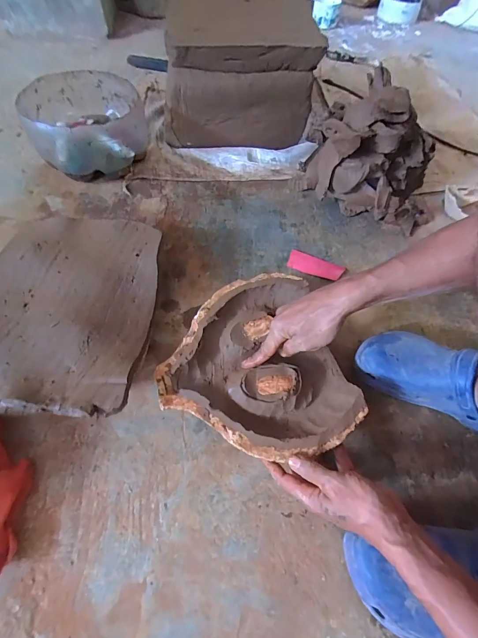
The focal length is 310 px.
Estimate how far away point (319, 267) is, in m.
0.620
